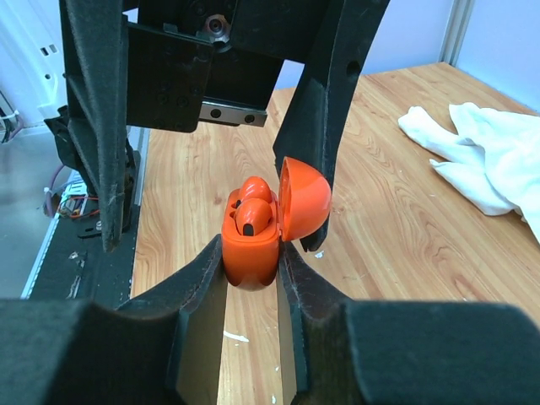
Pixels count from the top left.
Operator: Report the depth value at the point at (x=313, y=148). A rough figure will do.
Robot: 144 millimetres
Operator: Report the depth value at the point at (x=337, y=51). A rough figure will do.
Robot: 137 millimetres
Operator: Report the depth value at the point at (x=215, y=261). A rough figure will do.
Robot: 110 millimetres
